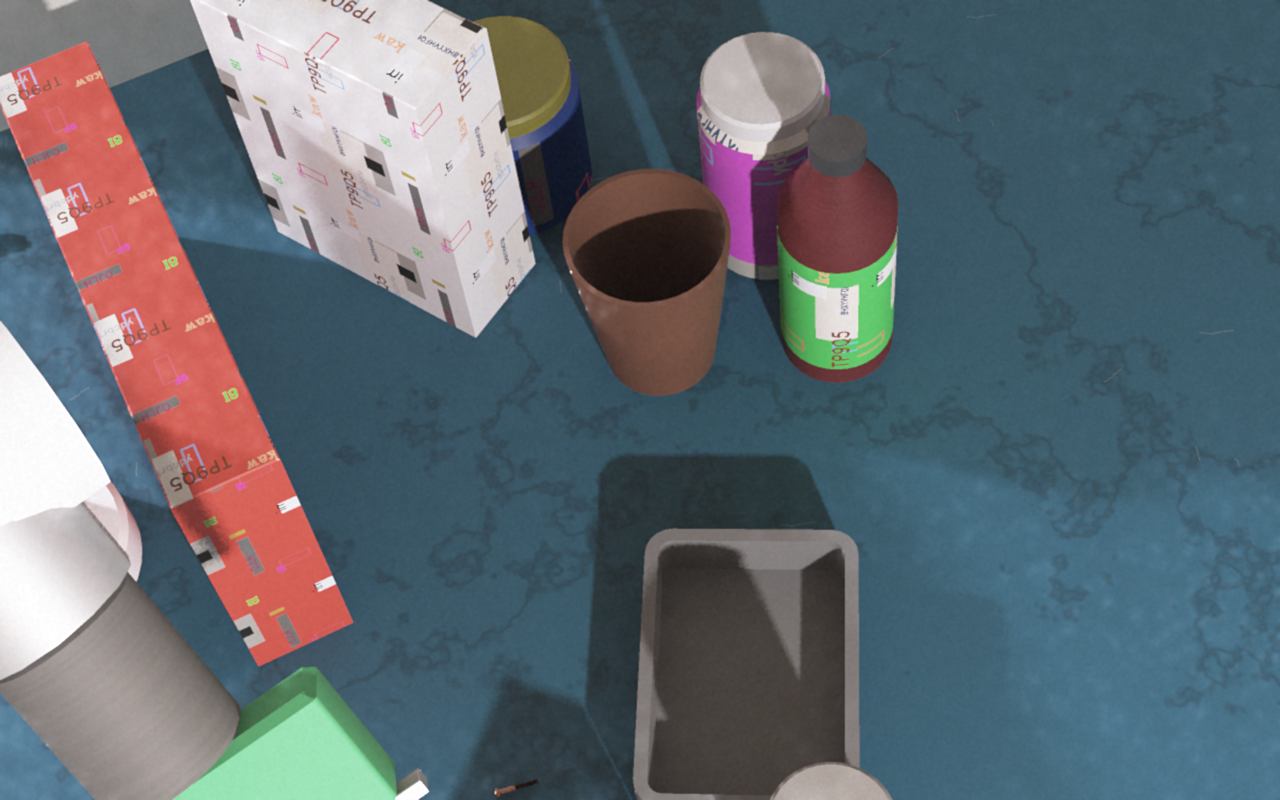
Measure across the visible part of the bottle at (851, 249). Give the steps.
Actual size ≈ 6.3 cm
Edge pixels: (778, 249), (896, 249)
Apparent size = 896 − 778 = 118 px
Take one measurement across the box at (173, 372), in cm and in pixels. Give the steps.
Actual size ≈ 34.6 cm
Edge pixels: (32, 64), (299, 646)
Apparent size = √((299 − 32)² + (646 − 64)²) = 640 px
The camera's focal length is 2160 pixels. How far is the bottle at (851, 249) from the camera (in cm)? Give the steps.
Depth = focal length × actual size ÷ apparent size = 2160 × 6.3 ÷ 118 = 115.3 cm
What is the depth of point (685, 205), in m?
1.196
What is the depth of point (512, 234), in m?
1.250
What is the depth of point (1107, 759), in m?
1.110
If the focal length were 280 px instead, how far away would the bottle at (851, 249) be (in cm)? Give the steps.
Depth = focal length × actual size ÷ apparent size = 280 × 6.3 ÷ 118 = 14.9 cm
